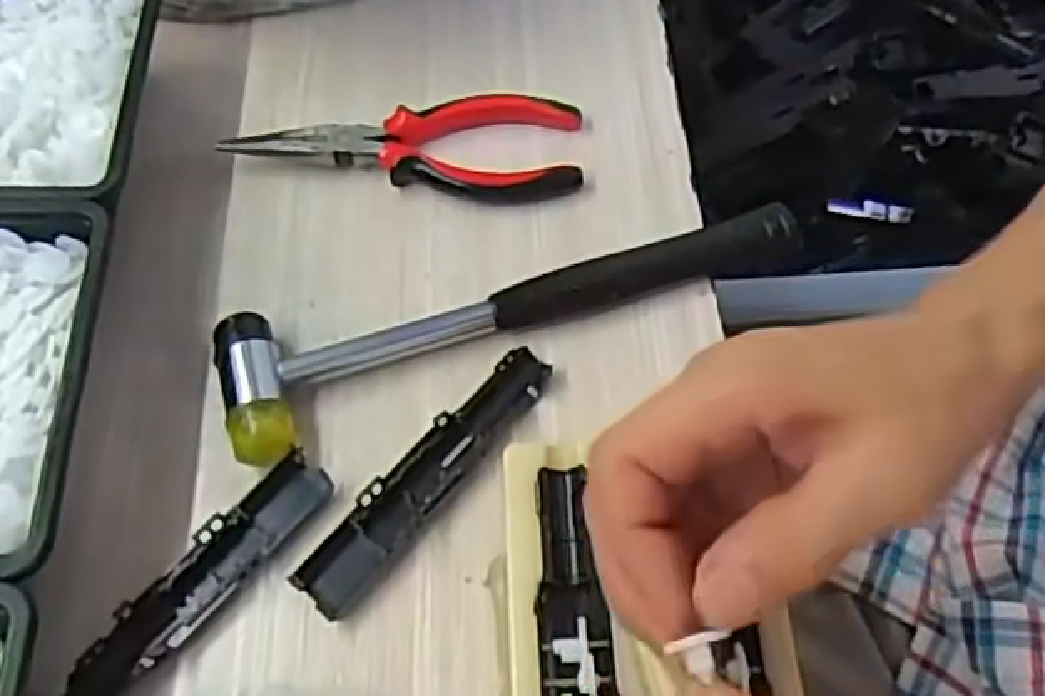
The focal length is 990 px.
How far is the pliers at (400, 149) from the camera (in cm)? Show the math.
Edges: (218, 147), (583, 183)
Actual size across the line of sight ≈ 16.8 cm
Size in the image = √((583 − 218)² + (183 − 147)²) = 367 px
Distance = focal length × actual size / size in the image = 990 × 16.8 / 367 = 45.3 cm
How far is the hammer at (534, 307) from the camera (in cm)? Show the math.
Edges: (224, 415), (784, 206)
Actual size across the line of sight ≈ 24.1 cm
Size in the image = √((784 − 224)² + (415 − 206)²) = 598 px
Distance = focal length × actual size / size in the image = 990 × 24.1 / 598 = 39.9 cm
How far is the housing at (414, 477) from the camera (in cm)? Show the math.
Edges: (532, 351), (314, 603)
Actual size across the line of sight ≈ 12.3 cm
Size in the image = √((532 − 314)² + (603 − 351)²) = 333 px
Distance = focal length × actual size / size in the image = 990 × 12.3 / 333 = 36.6 cm
